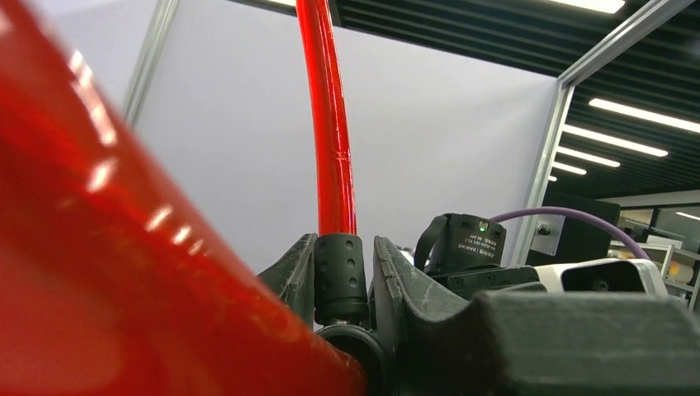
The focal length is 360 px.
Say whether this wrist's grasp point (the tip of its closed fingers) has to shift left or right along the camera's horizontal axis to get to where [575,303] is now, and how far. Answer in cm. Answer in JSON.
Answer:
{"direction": "right", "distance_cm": 2.5}

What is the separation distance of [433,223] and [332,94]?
0.667 feet

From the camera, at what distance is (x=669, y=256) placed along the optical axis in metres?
3.950

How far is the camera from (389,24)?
2819 mm

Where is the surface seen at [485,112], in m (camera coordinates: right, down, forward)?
(0.318, -0.203, 0.834)

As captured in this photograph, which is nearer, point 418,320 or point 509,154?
point 418,320

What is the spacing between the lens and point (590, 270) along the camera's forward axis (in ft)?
0.653

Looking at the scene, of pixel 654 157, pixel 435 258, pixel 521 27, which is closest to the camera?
pixel 435 258

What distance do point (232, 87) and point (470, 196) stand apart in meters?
0.651

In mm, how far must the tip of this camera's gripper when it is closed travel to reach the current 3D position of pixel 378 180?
706

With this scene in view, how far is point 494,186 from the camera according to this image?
82.2 centimetres

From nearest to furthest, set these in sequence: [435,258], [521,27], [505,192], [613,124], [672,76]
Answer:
[435,258], [505,192], [521,27], [672,76], [613,124]

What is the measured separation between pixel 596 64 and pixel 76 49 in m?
1.078

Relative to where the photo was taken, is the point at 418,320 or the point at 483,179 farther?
the point at 483,179

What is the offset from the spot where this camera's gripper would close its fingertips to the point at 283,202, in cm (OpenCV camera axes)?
(-15.9, -1.0, 72.5)

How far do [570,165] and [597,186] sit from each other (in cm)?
74.5

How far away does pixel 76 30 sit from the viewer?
72.9 centimetres

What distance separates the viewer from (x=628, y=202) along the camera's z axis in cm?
452.2

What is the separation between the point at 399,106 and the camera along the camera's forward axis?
85.6 centimetres

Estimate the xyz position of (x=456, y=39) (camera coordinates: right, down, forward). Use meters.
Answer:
(0.815, -1.230, 2.730)

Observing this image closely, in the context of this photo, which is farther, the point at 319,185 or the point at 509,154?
the point at 509,154

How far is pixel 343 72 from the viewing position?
877 mm

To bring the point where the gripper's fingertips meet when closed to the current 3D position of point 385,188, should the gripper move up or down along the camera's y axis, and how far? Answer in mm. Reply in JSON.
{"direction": "up", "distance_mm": 43}

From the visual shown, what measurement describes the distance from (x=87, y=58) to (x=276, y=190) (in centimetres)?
49.8

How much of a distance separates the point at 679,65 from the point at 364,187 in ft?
9.377

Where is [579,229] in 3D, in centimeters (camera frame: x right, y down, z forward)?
(56.5, 7.6, 87.3)

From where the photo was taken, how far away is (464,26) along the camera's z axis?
2.551 metres
